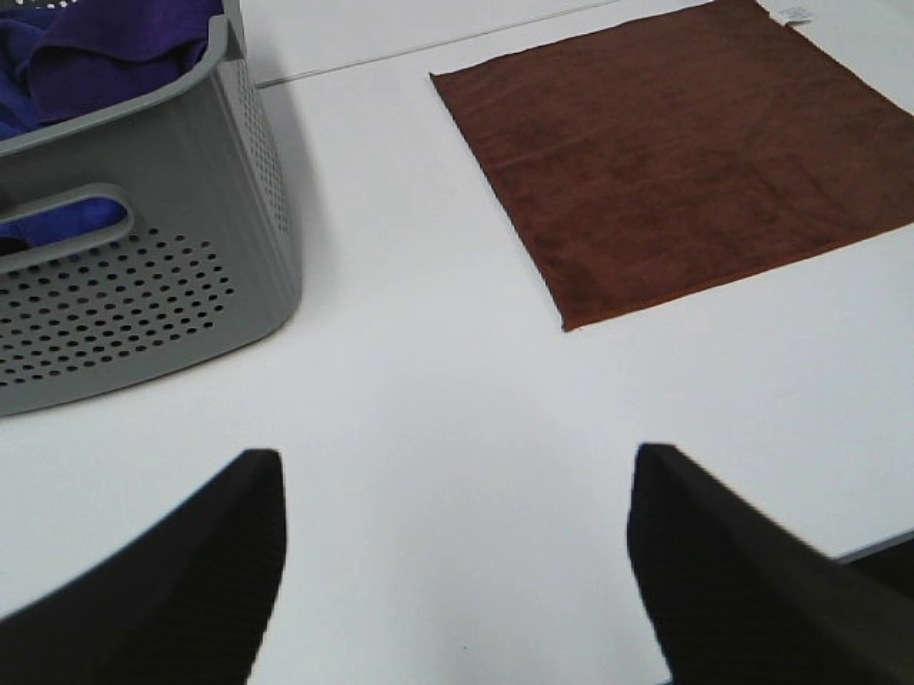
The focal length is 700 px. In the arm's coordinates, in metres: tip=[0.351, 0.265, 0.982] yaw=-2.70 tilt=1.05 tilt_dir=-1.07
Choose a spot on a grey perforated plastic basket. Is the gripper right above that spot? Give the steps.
Grey perforated plastic basket: pixel (144, 273)
Spot straight below the gripper: below the picture
Error right in the picture ≈ -0.184 m
Error up in the picture ≈ 0.213 m
Picture right, in the arm's axes = (cos(yaw), sin(yaw)) = (cos(-2.70), sin(-2.70)) = (-0.904, -0.427)
Picture up, in the arm's axes = (-sin(yaw), cos(yaw)) = (0.427, -0.904)
Move = error right · picture right + error up · picture up = -0.184 · (-0.904, -0.427) + 0.213 · (0.427, -0.904) = (0.257, -0.114) m
New position = tip + move = (0.351, 0.265) + (0.257, -0.114) = (0.608, 0.151) m
Distance to move = √(0.257² + (-0.114)²) = 0.281 m
Lined up (within 0.02 m)? 0.281 ≥ 0.02, so no
